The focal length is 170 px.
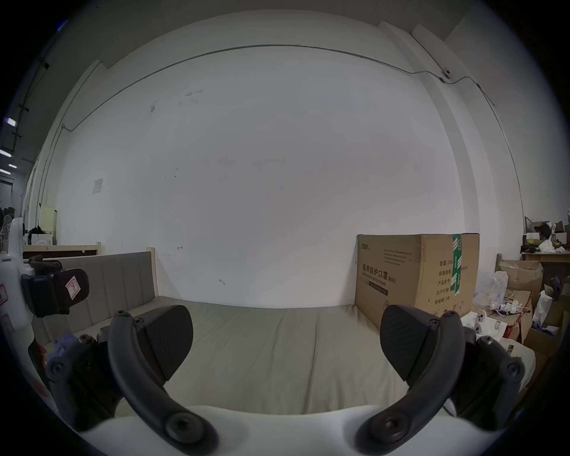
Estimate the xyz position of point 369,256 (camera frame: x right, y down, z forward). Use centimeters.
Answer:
(50.0, 17.0, 91.0)

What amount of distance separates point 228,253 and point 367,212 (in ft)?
3.252

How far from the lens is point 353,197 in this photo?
1.098 m

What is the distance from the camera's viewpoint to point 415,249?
51.7 centimetres

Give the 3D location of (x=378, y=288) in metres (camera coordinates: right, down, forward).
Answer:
(0.497, 0.321, 0.777)

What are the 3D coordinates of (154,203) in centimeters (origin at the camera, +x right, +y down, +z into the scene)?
(-103.5, -19.7, 107.6)

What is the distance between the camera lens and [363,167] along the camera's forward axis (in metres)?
1.105

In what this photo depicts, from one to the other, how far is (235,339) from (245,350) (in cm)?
9.7

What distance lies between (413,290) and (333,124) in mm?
1215

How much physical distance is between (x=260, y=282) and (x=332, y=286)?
48.6cm

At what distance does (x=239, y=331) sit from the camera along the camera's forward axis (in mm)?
720

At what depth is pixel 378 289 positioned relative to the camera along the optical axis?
0.771 m

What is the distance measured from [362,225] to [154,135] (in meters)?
1.945

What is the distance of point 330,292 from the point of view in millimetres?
1066

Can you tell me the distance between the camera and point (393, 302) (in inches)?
24.40

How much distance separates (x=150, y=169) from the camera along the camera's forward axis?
108.7 centimetres

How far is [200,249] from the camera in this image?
3.504ft

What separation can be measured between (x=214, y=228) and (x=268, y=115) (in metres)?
0.938
